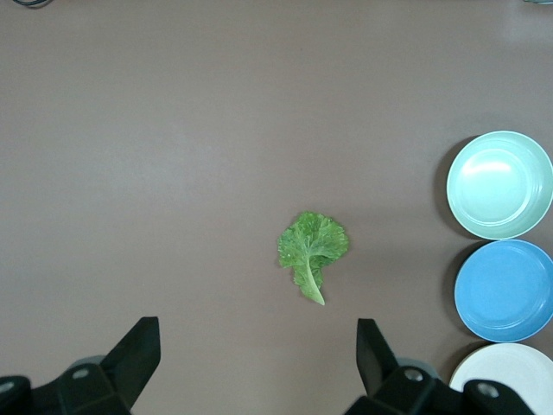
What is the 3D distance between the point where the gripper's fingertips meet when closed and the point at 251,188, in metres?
0.48

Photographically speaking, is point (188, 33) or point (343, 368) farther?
point (343, 368)

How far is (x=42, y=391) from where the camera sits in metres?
0.11

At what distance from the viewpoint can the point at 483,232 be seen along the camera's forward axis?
617 millimetres

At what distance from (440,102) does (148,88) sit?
21.35 inches

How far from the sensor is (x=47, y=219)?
2.077 ft

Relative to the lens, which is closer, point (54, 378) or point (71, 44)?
point (71, 44)

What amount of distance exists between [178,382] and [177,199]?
36.4 cm

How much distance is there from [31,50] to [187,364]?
0.66m

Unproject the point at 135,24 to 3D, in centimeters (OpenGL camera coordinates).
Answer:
(-26.3, 34.1, -60.6)

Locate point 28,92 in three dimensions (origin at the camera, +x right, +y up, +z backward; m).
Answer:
(-0.465, 0.219, -0.615)

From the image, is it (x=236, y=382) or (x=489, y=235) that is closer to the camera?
(x=489, y=235)

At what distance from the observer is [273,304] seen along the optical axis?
0.65 m

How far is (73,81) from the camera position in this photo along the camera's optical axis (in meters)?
0.61

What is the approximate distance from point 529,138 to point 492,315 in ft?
1.10

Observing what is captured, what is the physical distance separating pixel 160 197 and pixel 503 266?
2.180 ft

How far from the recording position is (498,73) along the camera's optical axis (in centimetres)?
61.5

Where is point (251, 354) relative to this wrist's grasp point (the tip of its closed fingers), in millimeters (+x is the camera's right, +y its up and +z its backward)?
(-45, -218, -491)

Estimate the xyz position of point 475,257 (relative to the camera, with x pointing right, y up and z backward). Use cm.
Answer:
(36.9, -8.6, -62.5)

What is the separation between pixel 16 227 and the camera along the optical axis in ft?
2.08

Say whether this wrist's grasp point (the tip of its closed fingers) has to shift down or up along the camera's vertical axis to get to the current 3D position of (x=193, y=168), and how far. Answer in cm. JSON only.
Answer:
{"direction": "up", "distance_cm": 14.3}

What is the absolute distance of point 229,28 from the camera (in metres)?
0.61

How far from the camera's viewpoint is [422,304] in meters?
0.65

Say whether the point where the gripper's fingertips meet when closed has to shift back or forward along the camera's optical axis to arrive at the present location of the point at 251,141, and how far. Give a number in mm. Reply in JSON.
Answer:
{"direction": "forward", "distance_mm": 459}

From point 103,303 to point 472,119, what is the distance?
78.6cm
